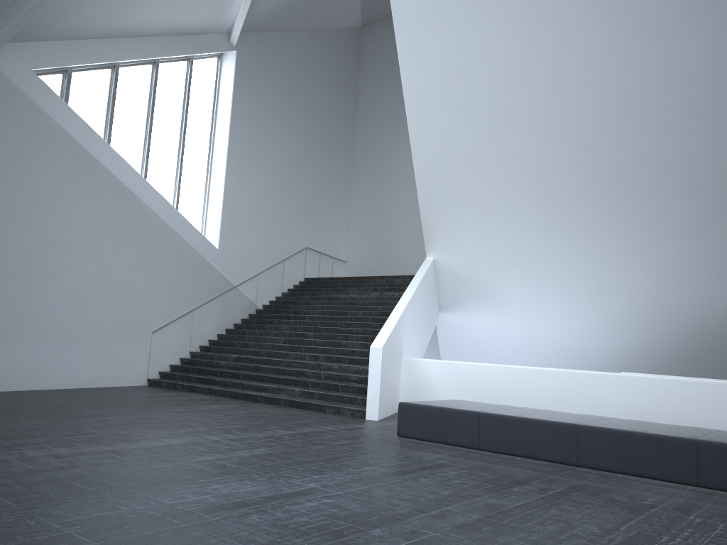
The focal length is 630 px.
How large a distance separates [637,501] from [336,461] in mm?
2956

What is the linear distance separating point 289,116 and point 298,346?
9.36 meters

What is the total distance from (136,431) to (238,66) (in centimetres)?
1326

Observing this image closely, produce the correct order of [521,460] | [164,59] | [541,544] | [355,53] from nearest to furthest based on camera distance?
[541,544] → [521,460] → [164,59] → [355,53]

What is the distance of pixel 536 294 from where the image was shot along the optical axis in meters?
15.1

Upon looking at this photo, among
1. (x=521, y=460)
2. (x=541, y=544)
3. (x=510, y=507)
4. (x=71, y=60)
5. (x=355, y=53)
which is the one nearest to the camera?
(x=541, y=544)

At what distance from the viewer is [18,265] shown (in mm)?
11855

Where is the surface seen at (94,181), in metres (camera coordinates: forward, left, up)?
(13.52, 5.77, 1.96)

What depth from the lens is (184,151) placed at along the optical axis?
56.3ft

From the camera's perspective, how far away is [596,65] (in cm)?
1007

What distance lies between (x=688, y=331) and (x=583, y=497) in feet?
28.2

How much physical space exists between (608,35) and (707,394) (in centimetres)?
559

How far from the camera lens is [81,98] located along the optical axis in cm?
1391

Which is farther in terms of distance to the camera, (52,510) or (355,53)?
(355,53)

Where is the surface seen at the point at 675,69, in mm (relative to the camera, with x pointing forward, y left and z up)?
(9346, -4632, 3019)

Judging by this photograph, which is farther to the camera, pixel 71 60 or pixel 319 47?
pixel 319 47

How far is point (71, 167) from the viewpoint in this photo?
1294 centimetres

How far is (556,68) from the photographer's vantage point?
10.5 meters

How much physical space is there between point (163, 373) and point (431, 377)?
272 inches

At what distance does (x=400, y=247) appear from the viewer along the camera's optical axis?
942 inches

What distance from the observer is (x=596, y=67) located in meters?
10.1

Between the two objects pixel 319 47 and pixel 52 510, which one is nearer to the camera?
pixel 52 510

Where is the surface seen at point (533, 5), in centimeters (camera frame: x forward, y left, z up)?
(1001, -270, 425)
